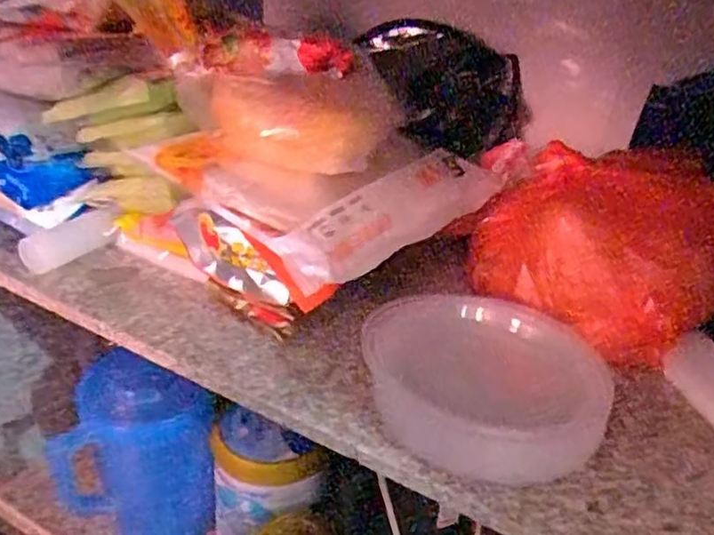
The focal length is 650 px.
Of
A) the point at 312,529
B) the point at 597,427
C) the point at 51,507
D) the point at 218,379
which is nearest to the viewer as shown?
the point at 597,427

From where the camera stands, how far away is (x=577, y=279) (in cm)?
56.2

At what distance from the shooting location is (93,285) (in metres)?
0.614

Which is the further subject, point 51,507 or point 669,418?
point 51,507

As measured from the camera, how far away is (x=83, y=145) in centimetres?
64.8

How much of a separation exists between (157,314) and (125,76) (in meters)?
0.218

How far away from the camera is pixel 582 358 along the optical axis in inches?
19.70

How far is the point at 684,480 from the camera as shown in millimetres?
448

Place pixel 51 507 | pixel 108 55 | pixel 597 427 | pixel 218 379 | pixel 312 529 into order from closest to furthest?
1. pixel 597 427
2. pixel 218 379
3. pixel 108 55
4. pixel 312 529
5. pixel 51 507

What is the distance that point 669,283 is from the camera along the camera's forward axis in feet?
1.737

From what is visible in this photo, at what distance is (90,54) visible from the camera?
1.995ft

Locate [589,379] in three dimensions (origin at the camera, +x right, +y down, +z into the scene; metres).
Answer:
(0.178, 0.086, 0.490)

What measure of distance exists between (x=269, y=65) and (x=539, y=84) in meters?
0.728

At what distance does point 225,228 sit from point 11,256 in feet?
0.832

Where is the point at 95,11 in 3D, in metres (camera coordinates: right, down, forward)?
(-0.235, -0.232, 0.609)

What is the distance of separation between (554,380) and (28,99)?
0.538m

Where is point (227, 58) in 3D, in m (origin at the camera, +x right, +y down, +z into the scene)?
(-0.112, -0.181, 0.575)

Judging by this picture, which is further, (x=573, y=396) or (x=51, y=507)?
(x=51, y=507)

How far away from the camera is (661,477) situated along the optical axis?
0.449 meters

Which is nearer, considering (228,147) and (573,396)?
(573,396)

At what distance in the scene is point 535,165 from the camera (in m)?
0.626

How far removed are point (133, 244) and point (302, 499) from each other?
313 millimetres

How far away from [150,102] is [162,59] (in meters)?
0.041
